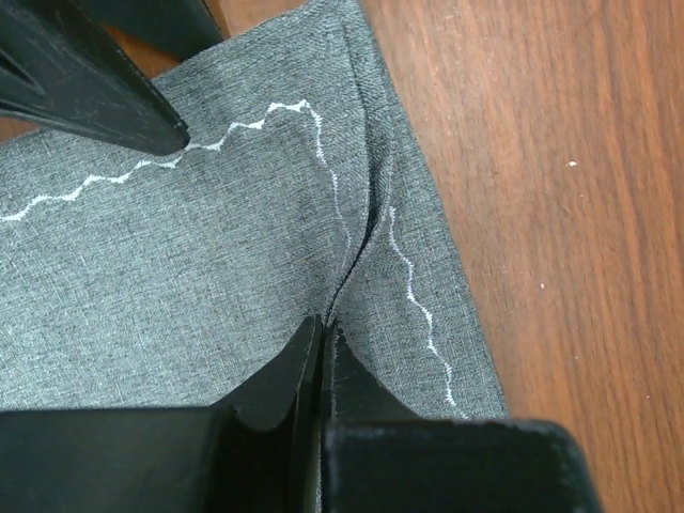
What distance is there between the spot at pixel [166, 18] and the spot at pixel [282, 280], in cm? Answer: Just about 10.7 cm.
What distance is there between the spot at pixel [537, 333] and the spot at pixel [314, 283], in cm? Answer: Just about 9.5 cm.
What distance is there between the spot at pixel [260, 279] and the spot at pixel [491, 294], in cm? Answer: Just about 9.5 cm.
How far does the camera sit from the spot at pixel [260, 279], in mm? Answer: It's roughly 172 mm from the lens.
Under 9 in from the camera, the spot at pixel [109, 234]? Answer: yes
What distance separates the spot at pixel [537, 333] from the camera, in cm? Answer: 17.3 cm, roughly.
